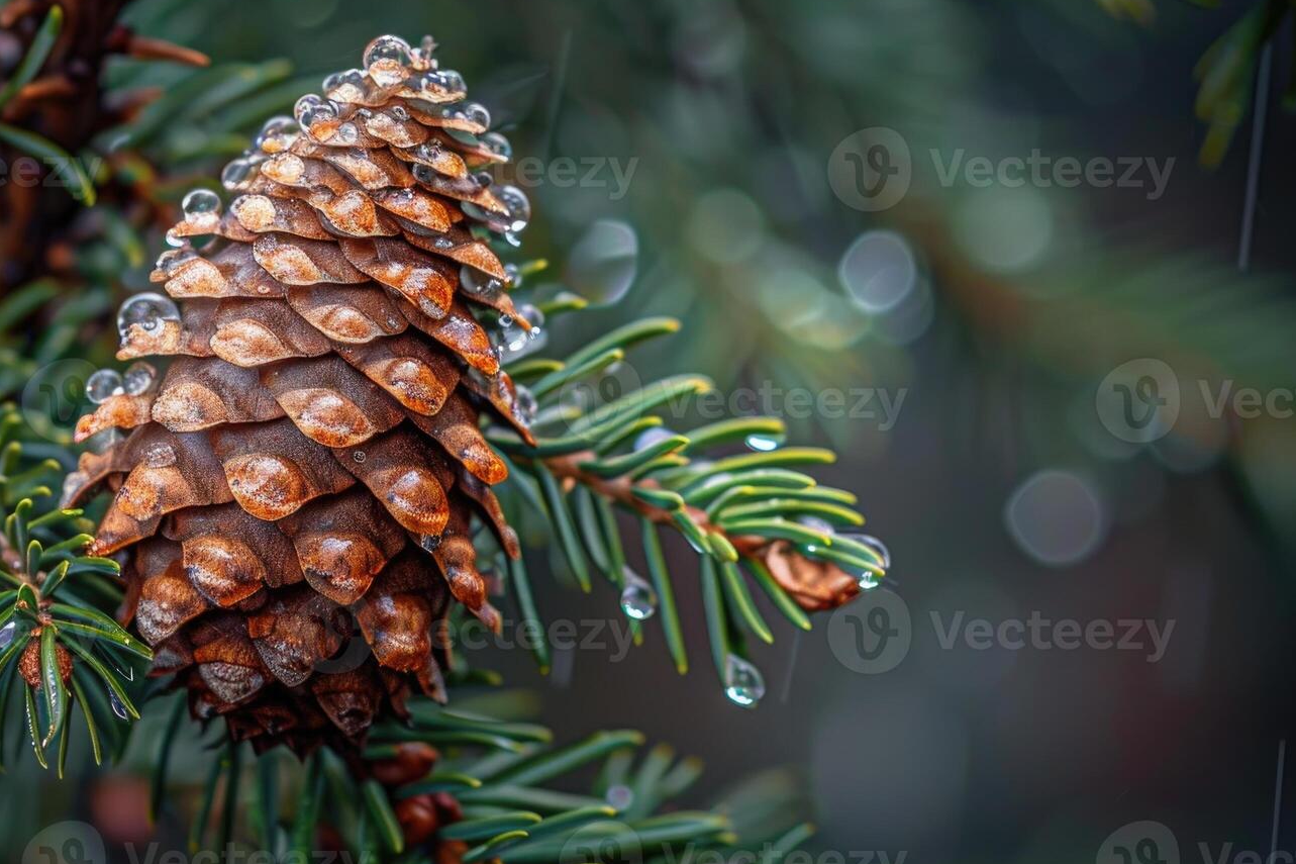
Give the depth of the pine cone at x=316, y=412 relative to the camera. Answer in mm. Just the number. 115
What's the depth of the spot at pixel x=366, y=494 in this frame in mm? Just the number. 117
How far back from the lens is the spot at pixel x=455, y=434 in mm? Just the number. 118
Tell me the distance from the camera to the spot at pixel x=143, y=513. Answer in mm. Just the number. 113
Say the depth of the spot at pixel x=830, y=576. Answer in mm. Just the number. 129
